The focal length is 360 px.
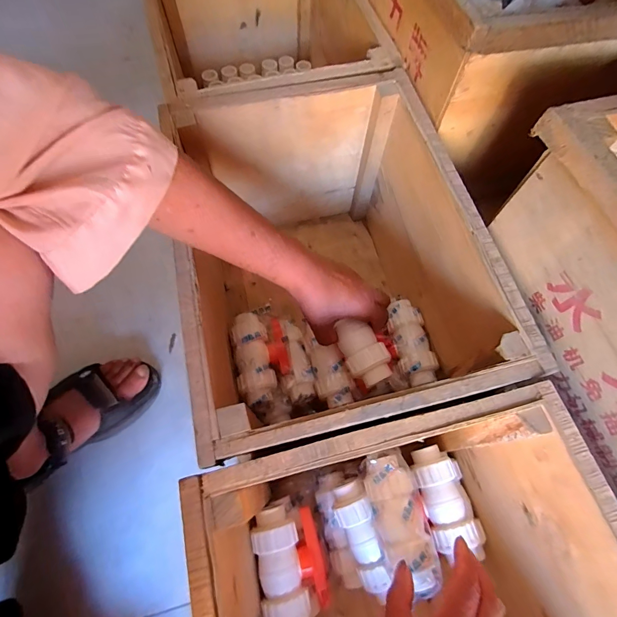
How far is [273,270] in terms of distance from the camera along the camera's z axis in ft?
1.116

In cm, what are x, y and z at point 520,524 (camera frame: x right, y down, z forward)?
(21.7, 22.0, 37.0)

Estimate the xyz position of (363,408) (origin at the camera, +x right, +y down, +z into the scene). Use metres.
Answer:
(0.044, 0.081, 0.293)

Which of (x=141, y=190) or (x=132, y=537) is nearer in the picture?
(x=141, y=190)

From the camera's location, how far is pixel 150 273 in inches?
23.52

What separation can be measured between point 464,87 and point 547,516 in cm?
44.2

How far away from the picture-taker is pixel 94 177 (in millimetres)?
213

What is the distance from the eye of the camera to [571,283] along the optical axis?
31.7 cm

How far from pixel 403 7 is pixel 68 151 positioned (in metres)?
0.474

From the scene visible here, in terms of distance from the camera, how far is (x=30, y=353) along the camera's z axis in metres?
0.229

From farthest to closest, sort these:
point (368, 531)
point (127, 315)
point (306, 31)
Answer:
point (306, 31), point (127, 315), point (368, 531)

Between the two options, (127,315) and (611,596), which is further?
(127,315)

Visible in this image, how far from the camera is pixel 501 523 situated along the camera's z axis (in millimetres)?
412

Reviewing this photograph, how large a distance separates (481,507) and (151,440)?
45.5 centimetres

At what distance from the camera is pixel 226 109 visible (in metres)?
0.440

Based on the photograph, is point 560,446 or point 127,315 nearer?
point 560,446

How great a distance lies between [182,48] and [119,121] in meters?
0.634

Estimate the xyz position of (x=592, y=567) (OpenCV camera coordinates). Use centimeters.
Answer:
(22.6, 20.6, 28.9)

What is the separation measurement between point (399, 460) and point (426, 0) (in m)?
0.511

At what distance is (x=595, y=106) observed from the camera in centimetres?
28.8

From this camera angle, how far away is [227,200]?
0.294 meters

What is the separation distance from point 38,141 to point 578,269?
0.395 meters

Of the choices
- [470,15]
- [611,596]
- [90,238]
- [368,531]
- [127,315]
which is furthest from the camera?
[127,315]
